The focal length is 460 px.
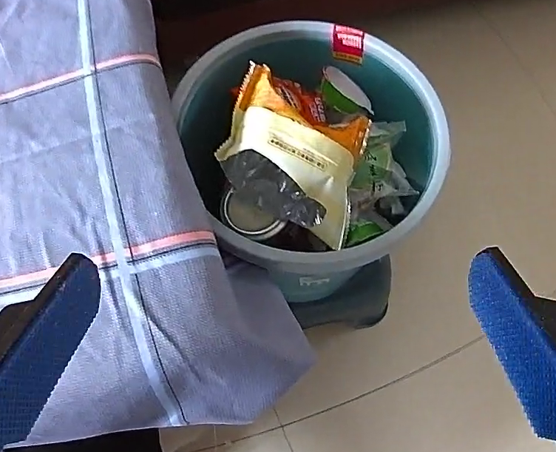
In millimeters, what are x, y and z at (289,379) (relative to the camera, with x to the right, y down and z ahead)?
(7, 94, 267)

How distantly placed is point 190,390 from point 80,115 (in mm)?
196

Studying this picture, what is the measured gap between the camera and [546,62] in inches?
36.84

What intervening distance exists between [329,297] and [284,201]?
0.333 metres

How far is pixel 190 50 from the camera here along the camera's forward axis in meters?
0.757

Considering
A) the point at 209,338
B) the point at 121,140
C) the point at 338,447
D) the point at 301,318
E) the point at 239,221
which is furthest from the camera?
the point at 338,447

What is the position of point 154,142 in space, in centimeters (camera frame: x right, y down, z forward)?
(-8.1, -5.3, 28.5)

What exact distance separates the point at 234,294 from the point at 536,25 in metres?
1.148

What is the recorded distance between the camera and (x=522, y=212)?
2.628 feet

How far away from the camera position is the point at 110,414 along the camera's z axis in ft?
0.772

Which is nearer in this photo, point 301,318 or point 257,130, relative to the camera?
point 257,130

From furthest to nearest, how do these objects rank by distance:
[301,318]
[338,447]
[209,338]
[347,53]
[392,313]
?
[392,313] > [338,447] > [301,318] > [347,53] > [209,338]

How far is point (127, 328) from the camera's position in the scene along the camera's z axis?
0.240 metres

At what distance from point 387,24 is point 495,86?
11.65 inches

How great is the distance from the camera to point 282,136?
1.010 ft

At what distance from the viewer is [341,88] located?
404 mm

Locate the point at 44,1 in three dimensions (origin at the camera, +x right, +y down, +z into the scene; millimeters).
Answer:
(-215, -191, 334)

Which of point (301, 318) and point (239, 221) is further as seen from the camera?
point (301, 318)

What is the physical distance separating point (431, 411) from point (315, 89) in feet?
1.823

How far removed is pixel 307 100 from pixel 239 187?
135 mm

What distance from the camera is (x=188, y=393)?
246mm

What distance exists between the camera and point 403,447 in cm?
66.6
